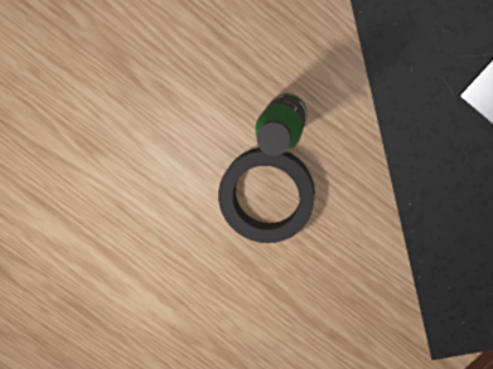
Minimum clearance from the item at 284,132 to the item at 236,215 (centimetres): 2
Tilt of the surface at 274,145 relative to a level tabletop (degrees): 0
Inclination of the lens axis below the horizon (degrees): 71
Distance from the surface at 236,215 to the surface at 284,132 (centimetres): 18
